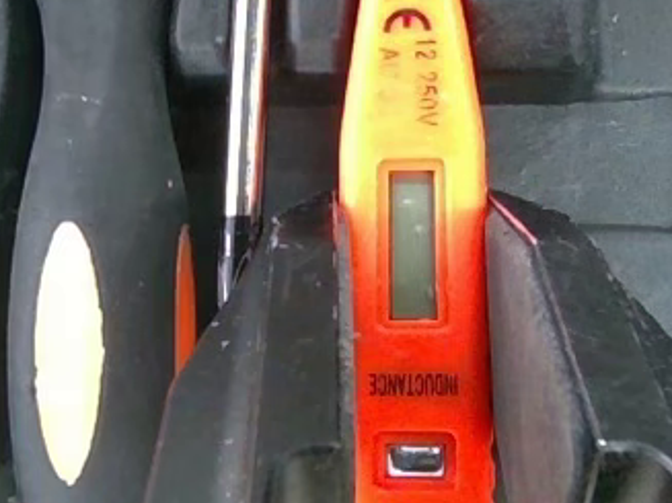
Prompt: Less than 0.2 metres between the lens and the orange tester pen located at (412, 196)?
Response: Yes

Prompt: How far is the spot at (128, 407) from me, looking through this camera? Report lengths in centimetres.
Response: About 10 centimetres

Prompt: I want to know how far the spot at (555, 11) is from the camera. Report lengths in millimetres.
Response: About 95 millimetres

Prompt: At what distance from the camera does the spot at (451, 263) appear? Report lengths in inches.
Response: About 4 inches

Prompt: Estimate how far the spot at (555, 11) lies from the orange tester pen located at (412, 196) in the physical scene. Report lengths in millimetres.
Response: About 29 millimetres

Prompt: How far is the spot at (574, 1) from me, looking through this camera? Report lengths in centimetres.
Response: About 9 centimetres

